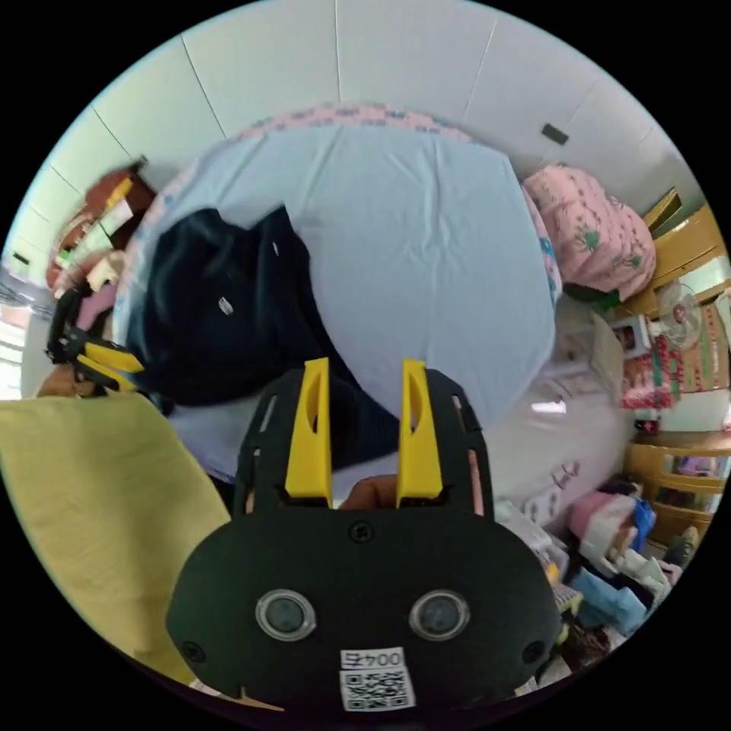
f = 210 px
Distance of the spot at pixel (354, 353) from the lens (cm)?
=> I'd estimate 37.2 cm.
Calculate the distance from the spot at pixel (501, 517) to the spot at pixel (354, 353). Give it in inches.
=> The distance is about 62.4 in.
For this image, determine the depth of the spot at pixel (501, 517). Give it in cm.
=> Maybe 108.3 cm.
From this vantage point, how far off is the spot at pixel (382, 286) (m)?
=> 0.388 m.
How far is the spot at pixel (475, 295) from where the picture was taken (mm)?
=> Roughly 395 mm from the viewpoint.
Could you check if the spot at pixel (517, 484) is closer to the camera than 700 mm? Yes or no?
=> no
